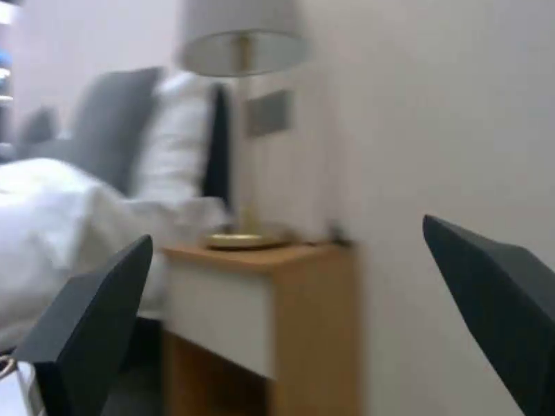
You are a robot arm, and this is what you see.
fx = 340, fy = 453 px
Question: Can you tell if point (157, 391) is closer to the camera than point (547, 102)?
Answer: No

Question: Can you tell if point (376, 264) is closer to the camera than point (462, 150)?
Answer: No

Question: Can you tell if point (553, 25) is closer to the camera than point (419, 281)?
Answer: Yes

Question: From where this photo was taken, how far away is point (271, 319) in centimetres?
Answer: Roughly 61 cm

